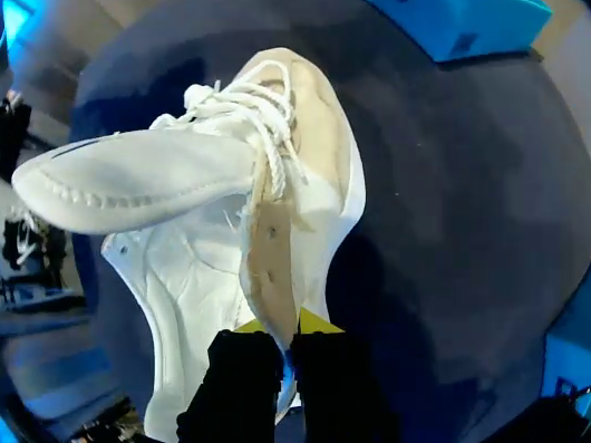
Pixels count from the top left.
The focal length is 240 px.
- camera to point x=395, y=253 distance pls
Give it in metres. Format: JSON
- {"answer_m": 0.207}
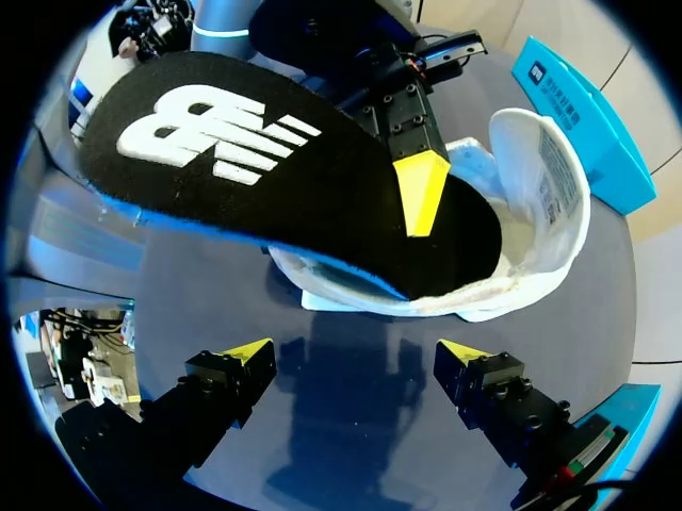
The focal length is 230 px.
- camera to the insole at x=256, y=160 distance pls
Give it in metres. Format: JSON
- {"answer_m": 0.050}
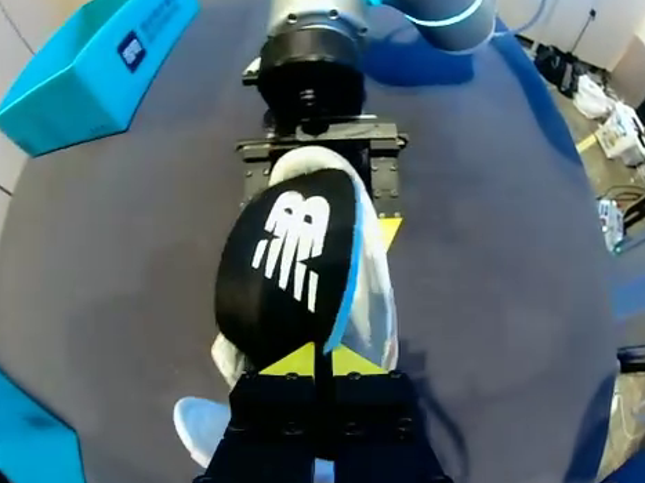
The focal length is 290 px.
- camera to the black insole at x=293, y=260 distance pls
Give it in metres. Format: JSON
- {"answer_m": 0.113}
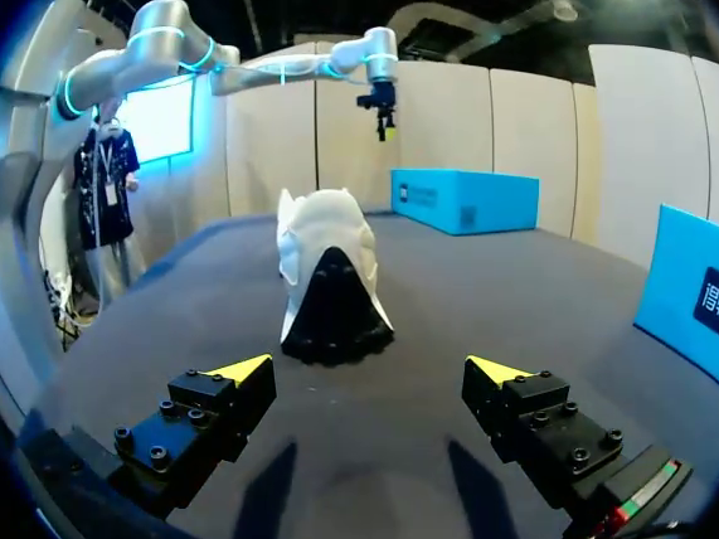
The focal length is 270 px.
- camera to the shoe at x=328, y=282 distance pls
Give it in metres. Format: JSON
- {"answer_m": 0.175}
